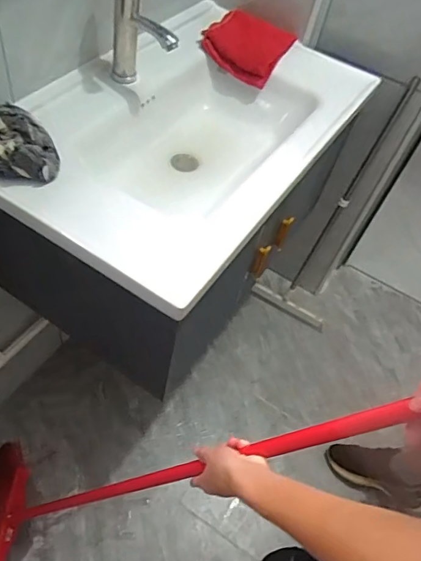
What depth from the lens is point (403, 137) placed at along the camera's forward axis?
120.8 cm

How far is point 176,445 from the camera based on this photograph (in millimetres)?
1282

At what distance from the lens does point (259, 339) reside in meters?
1.536

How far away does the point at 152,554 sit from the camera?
3.633 ft

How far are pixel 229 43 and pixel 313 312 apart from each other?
2.980 feet

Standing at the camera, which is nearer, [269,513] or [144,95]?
[269,513]

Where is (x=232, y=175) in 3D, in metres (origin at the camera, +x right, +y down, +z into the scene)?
(0.045, -0.216, 0.970)

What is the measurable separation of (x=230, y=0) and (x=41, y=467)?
1.278m

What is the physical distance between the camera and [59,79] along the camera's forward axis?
0.857m

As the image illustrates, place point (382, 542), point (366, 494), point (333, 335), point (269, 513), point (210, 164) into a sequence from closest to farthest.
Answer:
1. point (382, 542)
2. point (269, 513)
3. point (210, 164)
4. point (366, 494)
5. point (333, 335)

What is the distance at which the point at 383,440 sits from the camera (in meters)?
1.337

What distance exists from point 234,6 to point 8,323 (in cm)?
94.3

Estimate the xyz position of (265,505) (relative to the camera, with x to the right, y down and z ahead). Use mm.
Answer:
(56, 227, 455)

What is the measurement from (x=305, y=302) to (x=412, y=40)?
2.801 ft

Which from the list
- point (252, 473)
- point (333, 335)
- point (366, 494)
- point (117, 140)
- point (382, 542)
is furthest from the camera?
point (333, 335)

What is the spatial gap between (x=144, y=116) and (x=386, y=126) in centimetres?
61.5

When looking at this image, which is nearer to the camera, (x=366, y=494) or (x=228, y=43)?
(x=228, y=43)

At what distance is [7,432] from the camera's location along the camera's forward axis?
1.222m

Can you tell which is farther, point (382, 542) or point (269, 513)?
point (269, 513)

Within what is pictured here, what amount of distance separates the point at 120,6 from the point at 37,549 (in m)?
1.198

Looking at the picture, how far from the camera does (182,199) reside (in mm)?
886

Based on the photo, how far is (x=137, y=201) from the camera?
0.797 meters

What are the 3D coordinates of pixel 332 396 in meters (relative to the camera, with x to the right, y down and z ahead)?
(0.384, 0.366, 1.457)
